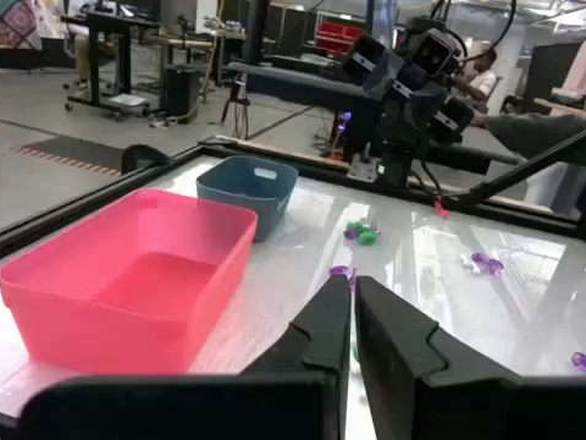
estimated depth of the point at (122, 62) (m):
4.17
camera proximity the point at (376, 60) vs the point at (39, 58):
point at (376, 60)
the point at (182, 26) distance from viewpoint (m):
4.46
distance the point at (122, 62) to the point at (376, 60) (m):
4.32
